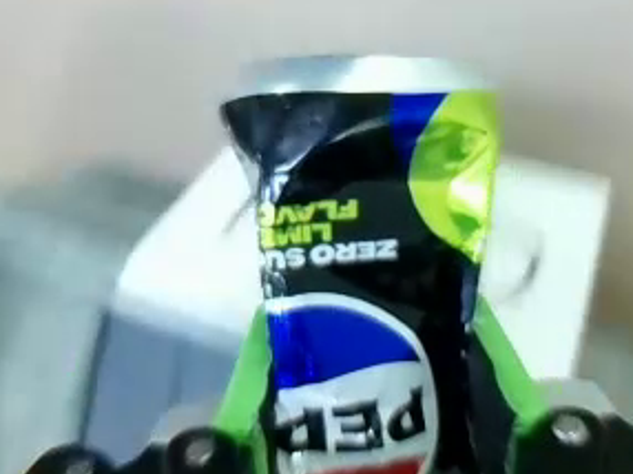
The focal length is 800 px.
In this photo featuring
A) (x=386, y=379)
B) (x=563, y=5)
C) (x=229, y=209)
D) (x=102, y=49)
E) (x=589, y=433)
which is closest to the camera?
(x=589, y=433)

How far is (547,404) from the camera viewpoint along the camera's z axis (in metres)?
0.12

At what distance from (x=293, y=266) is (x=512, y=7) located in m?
0.19

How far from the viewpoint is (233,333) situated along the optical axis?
0.21 m

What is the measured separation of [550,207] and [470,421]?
0.13m

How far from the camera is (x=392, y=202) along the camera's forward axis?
0.12 metres

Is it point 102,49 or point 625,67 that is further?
point 102,49

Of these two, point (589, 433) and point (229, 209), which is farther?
point (229, 209)

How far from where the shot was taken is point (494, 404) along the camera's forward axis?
12.1 cm

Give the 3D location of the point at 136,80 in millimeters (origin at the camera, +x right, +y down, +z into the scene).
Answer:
(-74, -63, 320)

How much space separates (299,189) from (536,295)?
11.8 centimetres

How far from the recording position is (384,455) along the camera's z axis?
130 mm

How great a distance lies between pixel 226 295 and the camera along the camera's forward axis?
0.22 m

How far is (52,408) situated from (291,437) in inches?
9.65

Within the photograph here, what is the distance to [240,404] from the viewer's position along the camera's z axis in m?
0.12

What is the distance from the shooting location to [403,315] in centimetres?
12.5

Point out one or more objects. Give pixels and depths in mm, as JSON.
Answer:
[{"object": "dark blue-green Pepsi can", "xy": [357, 346], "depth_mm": 126}]

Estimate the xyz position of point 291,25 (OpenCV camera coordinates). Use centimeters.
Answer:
(-1.0, -8.0, 29.8)
